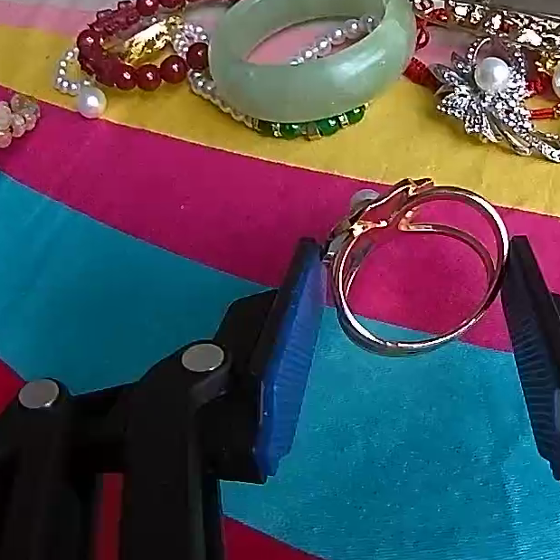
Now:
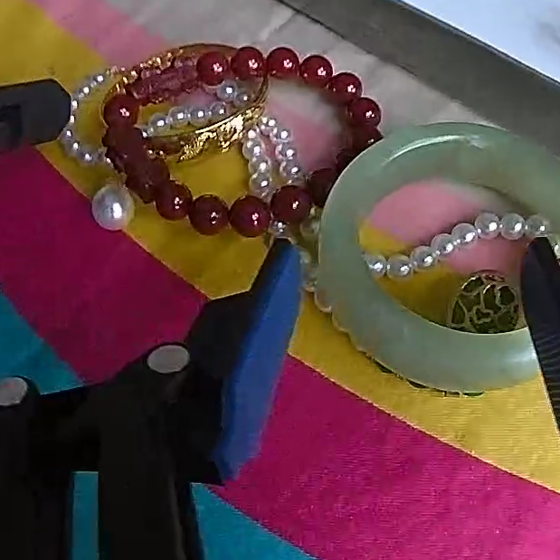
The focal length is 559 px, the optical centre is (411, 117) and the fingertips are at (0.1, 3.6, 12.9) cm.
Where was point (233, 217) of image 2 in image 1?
[164, 74]
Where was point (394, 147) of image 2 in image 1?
out of view
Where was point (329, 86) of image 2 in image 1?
out of view
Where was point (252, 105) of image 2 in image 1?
[173, 15]
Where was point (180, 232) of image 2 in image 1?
[136, 103]
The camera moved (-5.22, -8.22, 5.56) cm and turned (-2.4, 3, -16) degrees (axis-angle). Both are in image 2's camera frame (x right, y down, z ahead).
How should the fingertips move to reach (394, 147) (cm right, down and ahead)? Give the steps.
In image 1: out of view, so can't triangulate
Depth: about 15.3 cm
Right of the camera = (x - centre x) * depth / focal length = (394 - 411) * 15.3 / 559 = -0.5 cm
Down from the camera = (y - centre y) * depth / focal length = (147 - 117) * 15.3 / 559 = 0.8 cm
From the fingertips = (right, down, depth) - fingertips = (-0.5, 0.8, 15.3) - (0.1, 3.6, 12.9) = (-0.6, -2.8, 2.4) cm
Between the fingers? no
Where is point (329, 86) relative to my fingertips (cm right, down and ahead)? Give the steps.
In image 1: out of view, so can't triangulate
Depth: about 18.7 cm
Right of the camera = (x - centre x) * depth / focal length = (329 - 411) * 18.7 / 559 = -2.7 cm
Down from the camera = (y - centre y) * depth / focal length = (86 - 117) * 18.7 / 559 = -1.0 cm
From the fingertips = (right, down, depth) - fingertips = (-2.7, -1.0, 18.7) - (0.1, 3.6, 12.9) = (-2.8, -4.6, 5.8) cm
Between the fingers? no
